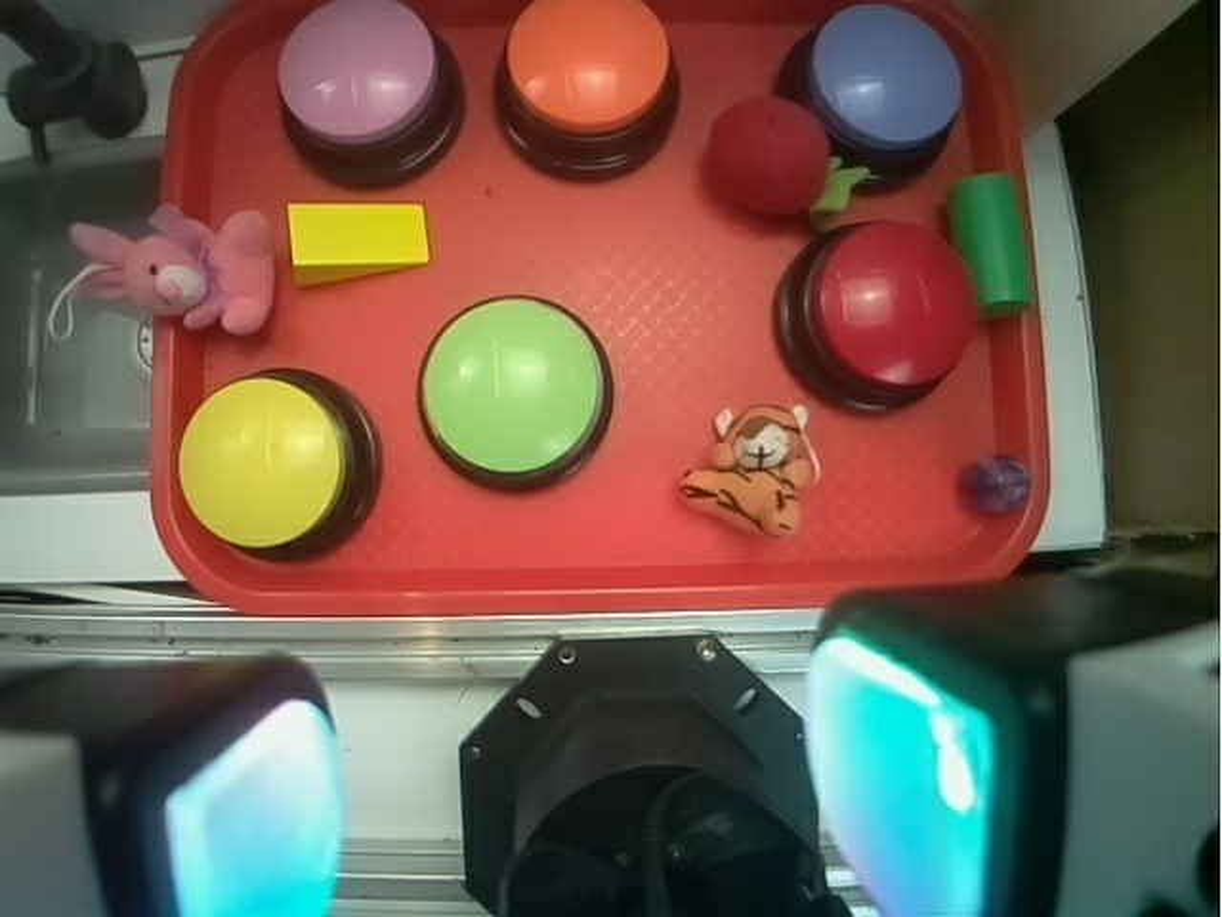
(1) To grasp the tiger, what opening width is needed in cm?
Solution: 4.2 centimeters
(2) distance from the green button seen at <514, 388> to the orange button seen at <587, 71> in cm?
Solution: 14.0 centimeters
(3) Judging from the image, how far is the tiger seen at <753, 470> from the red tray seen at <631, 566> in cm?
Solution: 7.0 centimeters
